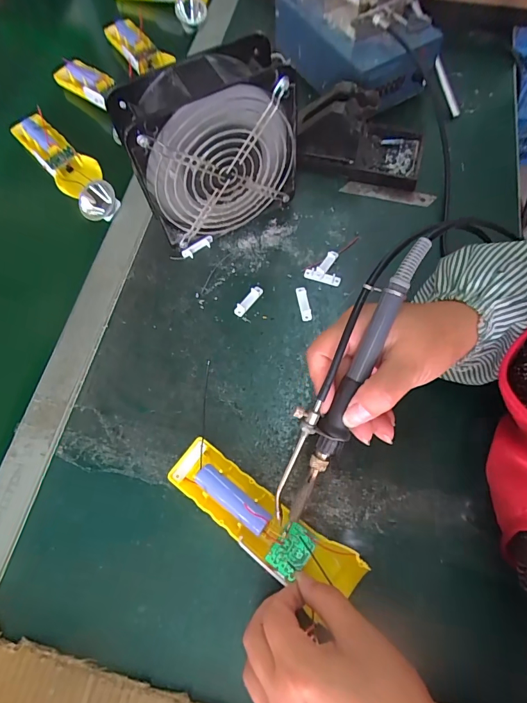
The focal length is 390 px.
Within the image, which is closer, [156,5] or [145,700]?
[145,700]

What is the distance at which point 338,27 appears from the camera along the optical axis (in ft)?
1.478

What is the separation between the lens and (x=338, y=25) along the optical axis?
45.3 centimetres

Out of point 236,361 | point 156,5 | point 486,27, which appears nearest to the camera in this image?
point 236,361

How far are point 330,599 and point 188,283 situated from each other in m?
0.304

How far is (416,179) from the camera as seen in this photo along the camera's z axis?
16.87 inches

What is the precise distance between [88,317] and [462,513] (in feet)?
1.253

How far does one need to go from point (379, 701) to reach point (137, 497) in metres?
0.216

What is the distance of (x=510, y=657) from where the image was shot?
0.838 ft

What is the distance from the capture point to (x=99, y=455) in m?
0.342

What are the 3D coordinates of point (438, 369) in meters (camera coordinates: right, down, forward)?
(0.112, 0.011, 0.248)

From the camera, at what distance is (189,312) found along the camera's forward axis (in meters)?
0.393

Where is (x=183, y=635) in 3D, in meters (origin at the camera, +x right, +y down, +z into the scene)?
(-0.059, 0.210, 0.288)

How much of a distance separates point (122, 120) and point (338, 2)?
1.098ft

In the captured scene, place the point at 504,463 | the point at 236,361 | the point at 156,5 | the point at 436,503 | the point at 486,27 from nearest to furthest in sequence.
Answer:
the point at 504,463 < the point at 436,503 < the point at 236,361 < the point at 486,27 < the point at 156,5

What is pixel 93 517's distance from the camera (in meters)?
0.322

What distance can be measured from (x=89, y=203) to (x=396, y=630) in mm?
484

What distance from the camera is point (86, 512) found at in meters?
0.323

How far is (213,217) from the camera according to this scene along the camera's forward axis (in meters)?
0.396

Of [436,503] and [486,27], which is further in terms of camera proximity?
[486,27]

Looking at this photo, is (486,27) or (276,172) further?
(486,27)

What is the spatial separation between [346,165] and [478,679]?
46.5 cm

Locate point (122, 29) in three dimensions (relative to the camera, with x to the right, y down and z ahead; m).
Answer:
(-0.201, -0.460, 0.557)
